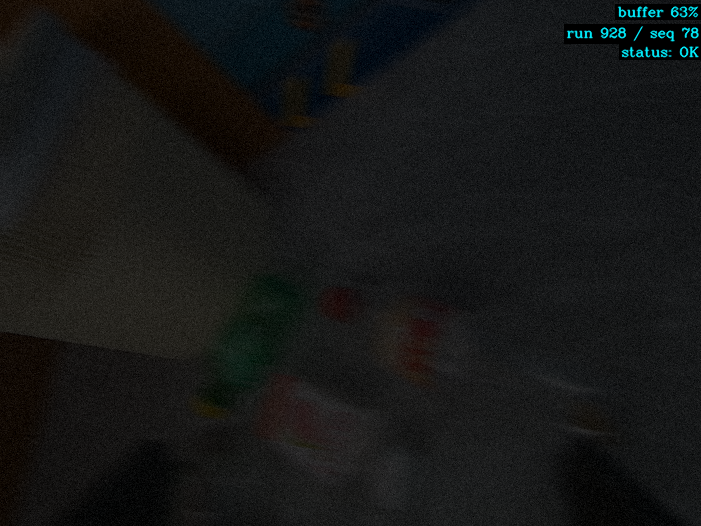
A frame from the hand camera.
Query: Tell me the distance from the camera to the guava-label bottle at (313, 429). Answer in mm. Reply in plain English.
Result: The range from the camera to the guava-label bottle at (313, 429) is 326 mm.
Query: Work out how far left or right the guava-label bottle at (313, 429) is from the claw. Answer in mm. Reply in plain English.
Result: I need to move sideways to line up with the guava-label bottle at (313, 429), and the move is 39 mm left.
